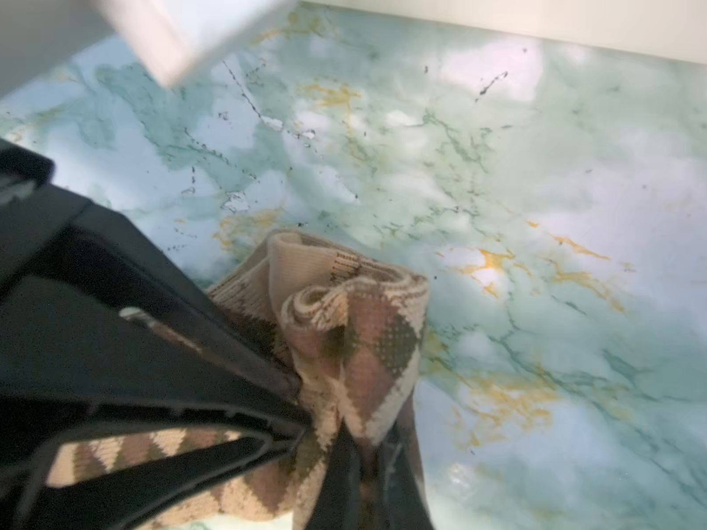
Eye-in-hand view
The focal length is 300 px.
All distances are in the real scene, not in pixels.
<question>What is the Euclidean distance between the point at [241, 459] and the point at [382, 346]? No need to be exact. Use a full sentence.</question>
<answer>The distance from the point at [241, 459] to the point at [382, 346] is 5 centimeters.</answer>
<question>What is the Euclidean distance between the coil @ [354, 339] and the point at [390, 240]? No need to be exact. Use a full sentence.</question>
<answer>The distance from the coil @ [354, 339] to the point at [390, 240] is 5 centimeters.</answer>
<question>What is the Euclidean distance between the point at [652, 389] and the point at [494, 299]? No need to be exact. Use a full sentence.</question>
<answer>The distance from the point at [652, 389] to the point at [494, 299] is 6 centimeters.</answer>
